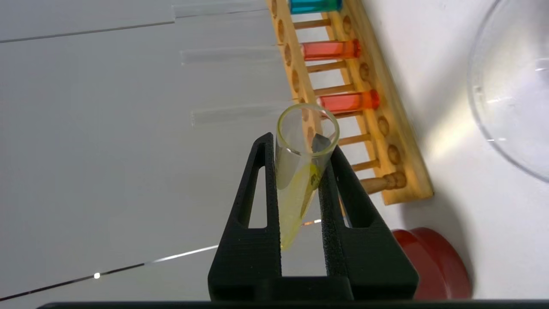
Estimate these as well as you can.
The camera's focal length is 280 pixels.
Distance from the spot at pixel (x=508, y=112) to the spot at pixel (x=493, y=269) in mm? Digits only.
111
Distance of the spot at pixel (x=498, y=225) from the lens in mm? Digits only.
180
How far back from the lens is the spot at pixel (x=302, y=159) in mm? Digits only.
100
